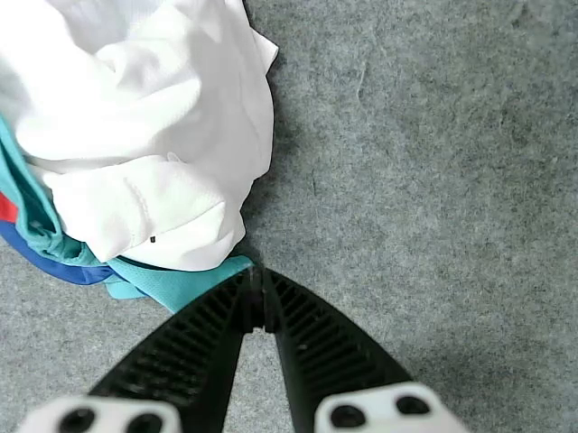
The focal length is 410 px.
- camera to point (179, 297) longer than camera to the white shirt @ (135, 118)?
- Yes
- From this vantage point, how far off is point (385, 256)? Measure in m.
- Approx. 0.277 meters
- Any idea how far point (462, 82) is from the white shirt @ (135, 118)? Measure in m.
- Approx. 0.205 meters
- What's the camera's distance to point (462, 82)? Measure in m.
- Approx. 0.264 meters
